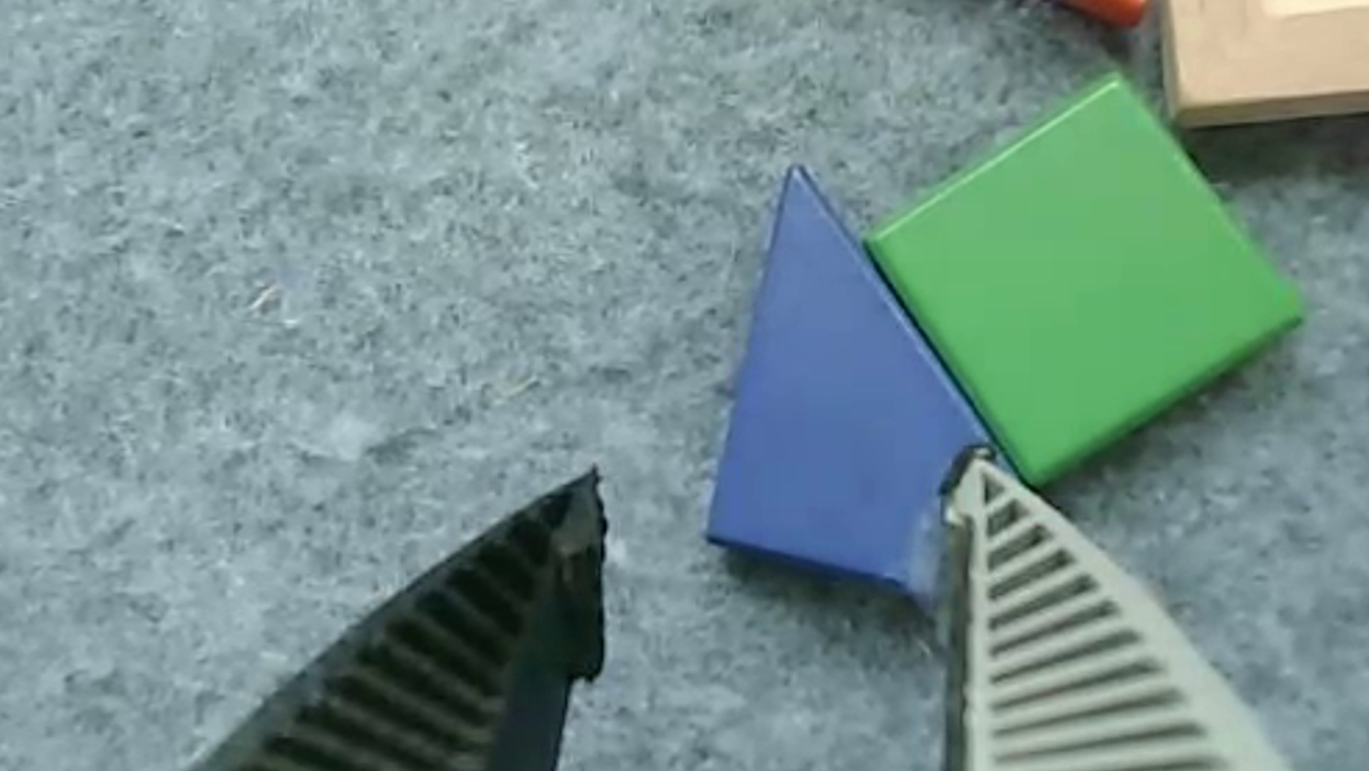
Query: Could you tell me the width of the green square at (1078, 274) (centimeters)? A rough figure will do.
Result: 3 centimeters.
